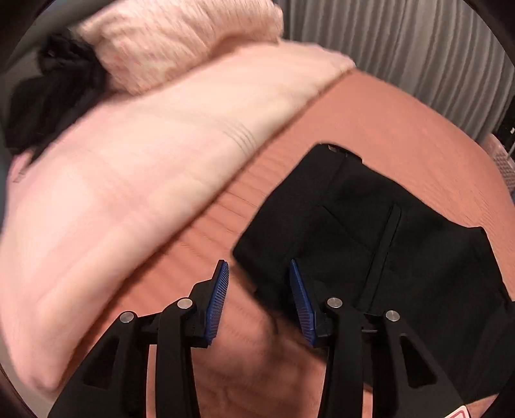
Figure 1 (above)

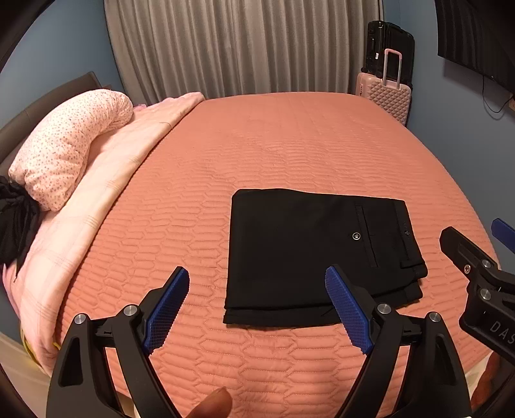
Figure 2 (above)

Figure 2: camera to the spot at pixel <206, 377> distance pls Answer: roughly 211 millimetres
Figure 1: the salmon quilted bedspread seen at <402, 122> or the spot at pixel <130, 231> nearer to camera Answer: the spot at pixel <130, 231>
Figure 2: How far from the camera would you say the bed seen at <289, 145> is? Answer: roughly 606 millimetres
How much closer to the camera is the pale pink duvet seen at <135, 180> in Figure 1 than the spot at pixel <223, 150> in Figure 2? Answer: 436 millimetres
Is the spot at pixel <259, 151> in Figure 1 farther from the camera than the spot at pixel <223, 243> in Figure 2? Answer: no
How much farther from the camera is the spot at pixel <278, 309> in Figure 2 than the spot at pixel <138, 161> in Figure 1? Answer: 59 millimetres
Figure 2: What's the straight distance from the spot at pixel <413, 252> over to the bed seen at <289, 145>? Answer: roughly 475 millimetres
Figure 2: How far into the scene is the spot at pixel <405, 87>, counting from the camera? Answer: roughly 970 millimetres
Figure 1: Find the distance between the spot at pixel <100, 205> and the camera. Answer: roughly 156 millimetres
